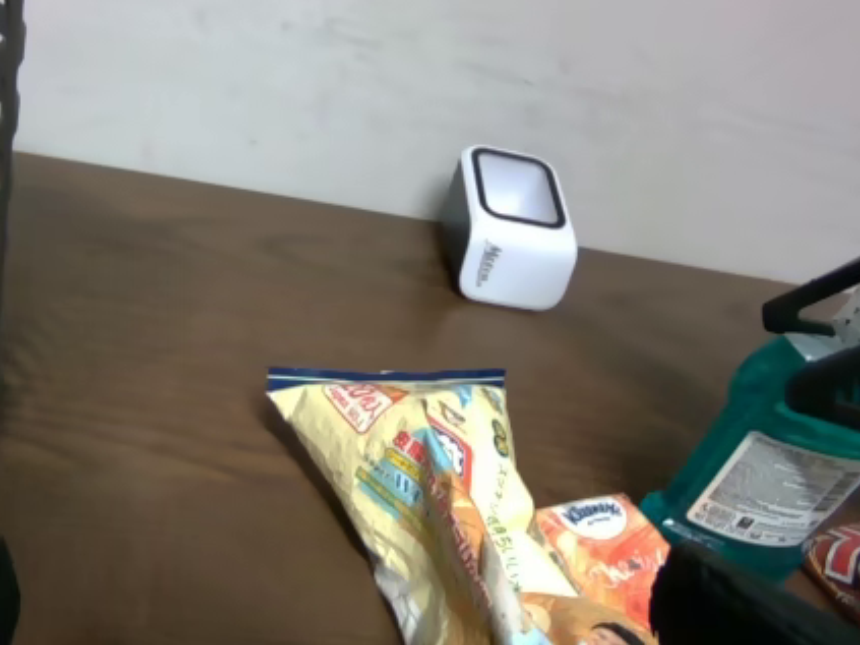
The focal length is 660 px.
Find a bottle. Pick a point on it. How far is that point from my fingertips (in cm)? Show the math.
Where the fingertips would meet: pixel (328, 579), depth ≈ 9.5 cm
Bottle: pixel (779, 464), depth ≈ 28.6 cm
Ahead = object depth − fingertip depth = 28.6 − 9.5 = 19.1 cm
Right of the fingertips ≈ 19.5 cm
Down from the fingertips ≈ 1.8 cm
Total distance = √(ahead² + right² + down²) = √(19.1² + 19.5² + 1.8²) = 27.4 cm
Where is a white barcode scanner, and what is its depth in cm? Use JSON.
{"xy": [507, 230], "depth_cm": 49.3}
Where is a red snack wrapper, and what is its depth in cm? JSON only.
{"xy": [850, 564], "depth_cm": 32.4}
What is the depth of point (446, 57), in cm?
55.1
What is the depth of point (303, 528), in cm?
30.8
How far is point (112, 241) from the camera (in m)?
0.480
